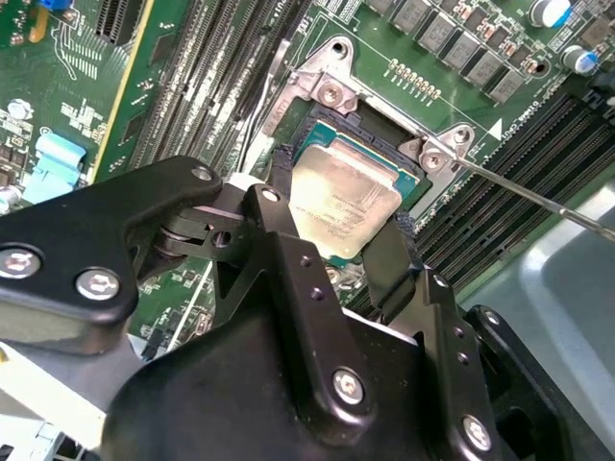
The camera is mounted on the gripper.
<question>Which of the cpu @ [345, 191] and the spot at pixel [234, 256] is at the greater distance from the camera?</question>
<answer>cpu @ [345, 191]</answer>
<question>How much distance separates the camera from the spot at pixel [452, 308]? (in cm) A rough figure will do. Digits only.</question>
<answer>10</answer>
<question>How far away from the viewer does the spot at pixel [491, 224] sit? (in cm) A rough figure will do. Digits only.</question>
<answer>16</answer>
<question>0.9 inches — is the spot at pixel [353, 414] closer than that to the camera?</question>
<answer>No</answer>
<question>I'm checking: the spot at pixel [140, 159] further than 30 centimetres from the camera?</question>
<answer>No</answer>
